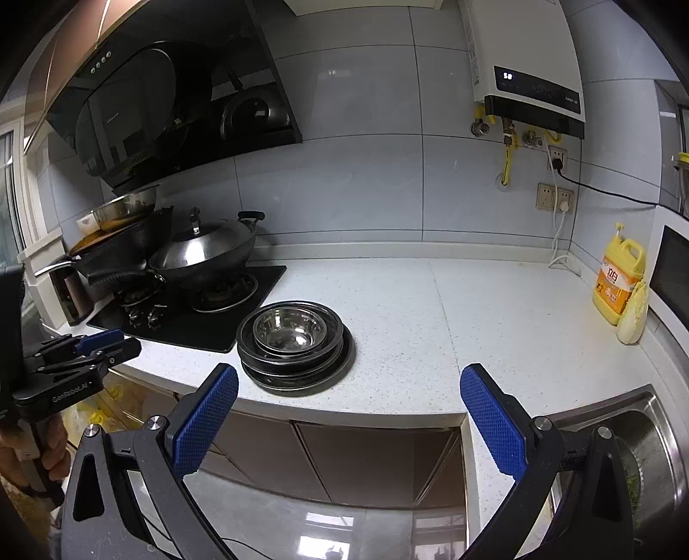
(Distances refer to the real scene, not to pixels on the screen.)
dist pixel (452, 314) to pixel (345, 288)? Roughly is fine. Use a full sentence.
=> The straight-line distance between pixel (452, 314) and pixel (345, 288) is 28cm.
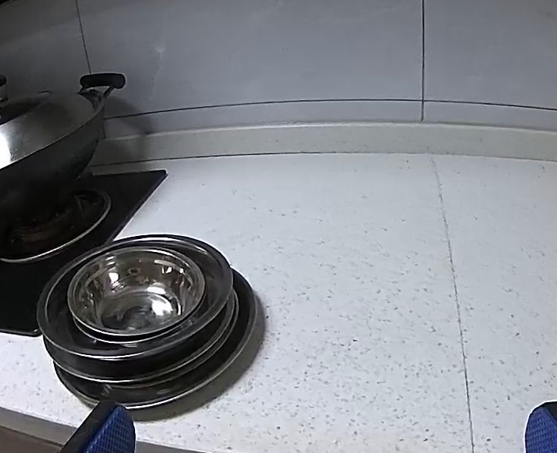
dist pixel (220, 372) to pixel (80, 397)? Roughly is fine. Use a full sentence.
=> The straight-line distance between pixel (220, 372) and pixel (80, 397) is 13cm.
